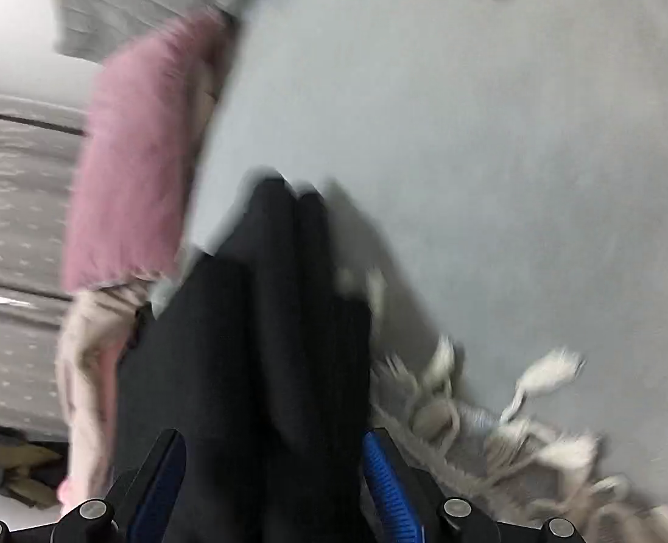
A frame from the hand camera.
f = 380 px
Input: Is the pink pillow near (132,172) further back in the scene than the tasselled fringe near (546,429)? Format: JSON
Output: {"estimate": true}
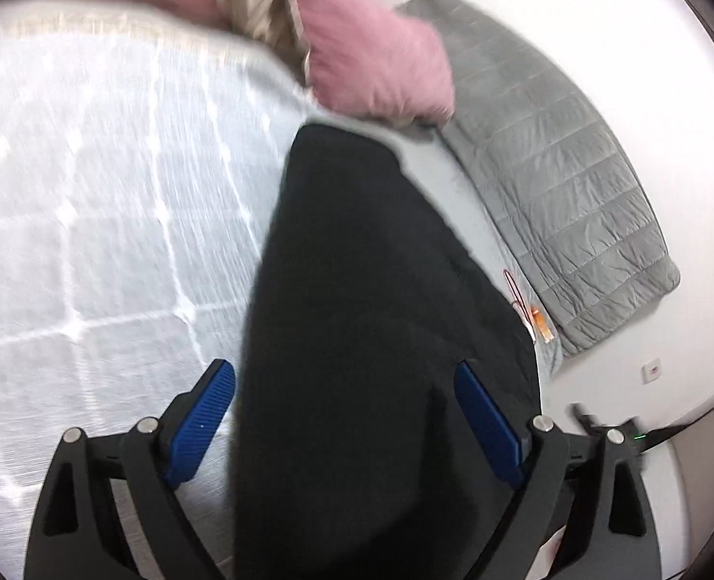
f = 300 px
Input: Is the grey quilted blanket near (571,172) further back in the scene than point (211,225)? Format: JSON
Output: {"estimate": true}
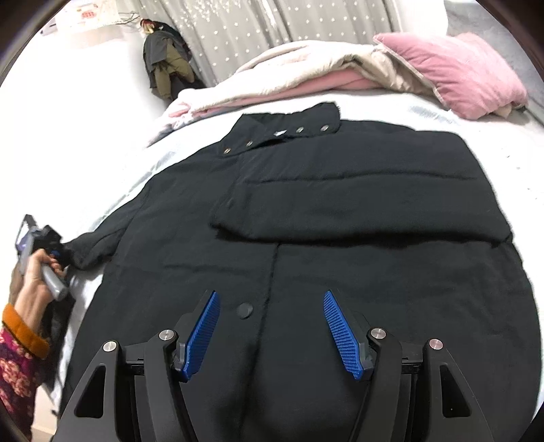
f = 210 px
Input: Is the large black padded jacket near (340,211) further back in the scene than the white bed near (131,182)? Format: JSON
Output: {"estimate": false}
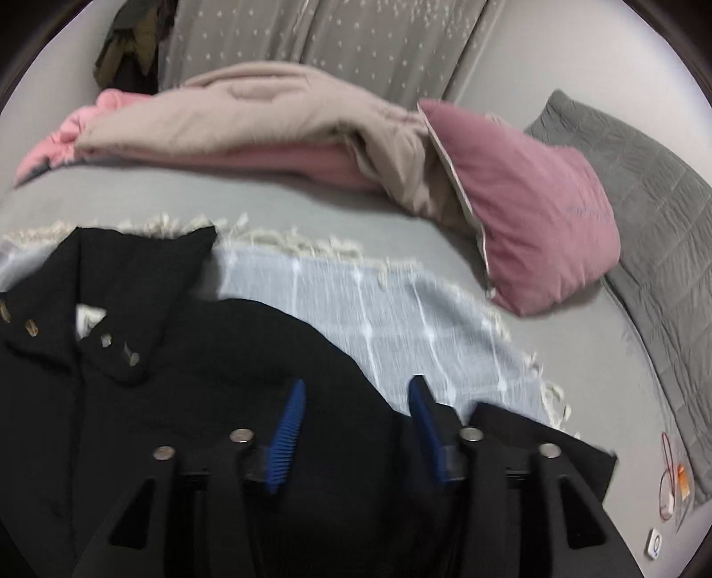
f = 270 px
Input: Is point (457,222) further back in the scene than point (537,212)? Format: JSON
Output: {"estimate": true}
